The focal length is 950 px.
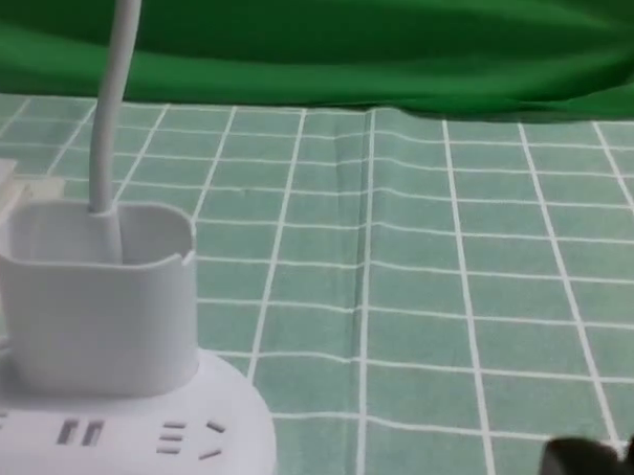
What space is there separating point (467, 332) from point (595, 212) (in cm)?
14.6

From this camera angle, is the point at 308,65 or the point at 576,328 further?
the point at 308,65

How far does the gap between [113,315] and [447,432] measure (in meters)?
0.141

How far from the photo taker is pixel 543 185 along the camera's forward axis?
56.4 cm

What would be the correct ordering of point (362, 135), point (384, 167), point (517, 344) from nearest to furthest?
1. point (517, 344)
2. point (384, 167)
3. point (362, 135)

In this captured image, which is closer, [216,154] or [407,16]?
[216,154]

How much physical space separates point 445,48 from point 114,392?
0.406 metres

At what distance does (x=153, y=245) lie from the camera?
338 millimetres

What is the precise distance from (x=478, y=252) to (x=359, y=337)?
0.101 m

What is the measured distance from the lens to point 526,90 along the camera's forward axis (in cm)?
66.0

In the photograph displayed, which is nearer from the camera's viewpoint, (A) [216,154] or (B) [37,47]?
(A) [216,154]

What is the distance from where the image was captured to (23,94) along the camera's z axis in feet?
2.180

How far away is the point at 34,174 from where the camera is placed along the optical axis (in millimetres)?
560

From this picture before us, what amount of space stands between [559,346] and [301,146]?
235mm

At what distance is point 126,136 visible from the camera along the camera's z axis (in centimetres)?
60.9

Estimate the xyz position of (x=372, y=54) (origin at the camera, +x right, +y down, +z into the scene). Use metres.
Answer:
(0.038, -0.127, 0.666)

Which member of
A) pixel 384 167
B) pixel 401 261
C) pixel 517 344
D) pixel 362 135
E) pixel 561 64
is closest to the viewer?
pixel 517 344

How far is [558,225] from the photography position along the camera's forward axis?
524mm

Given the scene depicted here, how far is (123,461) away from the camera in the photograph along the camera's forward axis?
31.1 centimetres

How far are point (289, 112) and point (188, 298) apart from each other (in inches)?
13.21

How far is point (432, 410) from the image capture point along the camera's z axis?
0.386m

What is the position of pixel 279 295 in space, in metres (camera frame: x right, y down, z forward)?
(-0.018, 0.028, 0.454)

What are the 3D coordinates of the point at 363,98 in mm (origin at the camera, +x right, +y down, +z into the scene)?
(32, -96, 661)
